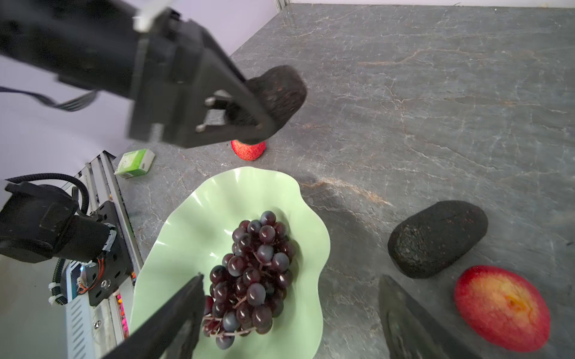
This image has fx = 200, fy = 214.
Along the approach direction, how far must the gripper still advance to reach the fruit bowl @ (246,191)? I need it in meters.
Roughly 0.175 m.
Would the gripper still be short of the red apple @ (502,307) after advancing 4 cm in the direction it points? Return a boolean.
False
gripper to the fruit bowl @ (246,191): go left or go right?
Left.
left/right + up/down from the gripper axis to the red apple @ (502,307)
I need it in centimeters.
Right 15.1 cm, down 5.6 cm.
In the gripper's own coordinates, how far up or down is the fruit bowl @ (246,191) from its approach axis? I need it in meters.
Down 0.058 m.
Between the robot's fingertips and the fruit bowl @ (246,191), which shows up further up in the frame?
The fruit bowl @ (246,191).
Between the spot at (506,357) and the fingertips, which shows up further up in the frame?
The fingertips.
